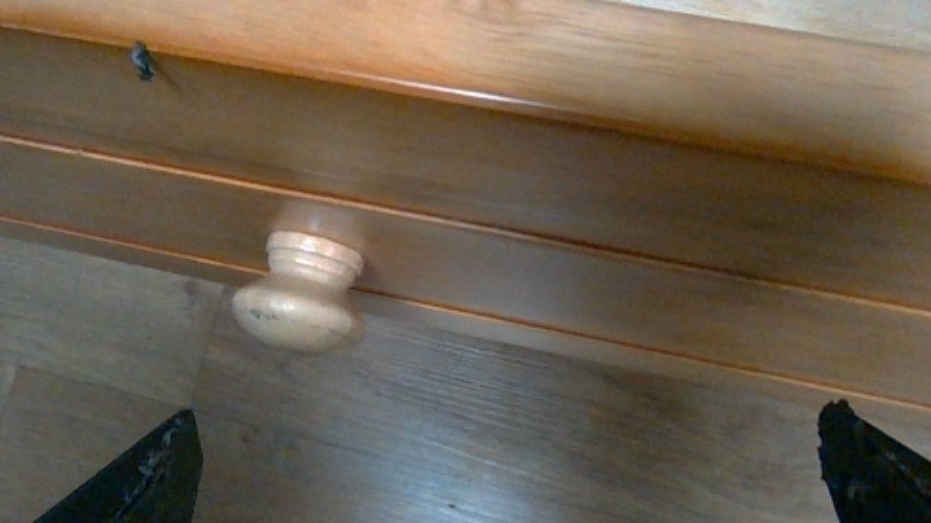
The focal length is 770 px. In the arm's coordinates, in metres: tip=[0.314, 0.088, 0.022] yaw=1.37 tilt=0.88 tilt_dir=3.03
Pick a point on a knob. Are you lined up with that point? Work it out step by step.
Knob: pixel (297, 294)
Where the gripper would land, going straight down: (507, 516)
Gap right in the image ≈ -0.034 m
Gap up in the image ≈ 0.027 m
Image right, in the arm's axes = (cos(yaw), sin(yaw)) = (cos(1.37), sin(1.37)) = (0.199, 0.980)
Image up, in the arm's axes = (-sin(yaw), cos(yaw)) = (-0.980, 0.199)
Move = gap right · image right + gap up · image up = -0.034 · (0.199, 0.980) + 0.027 · (-0.980, 0.199) = (-0.033, -0.028) m
Target = tip + move = (0.314, 0.088) + (-0.033, -0.028) = (0.281, 0.060) m
Distance to move = √((-0.033)² + (-0.028)²) = 0.043 m
Lined up (within 0.02 m)? 0.043 ≥ 0.02, so no
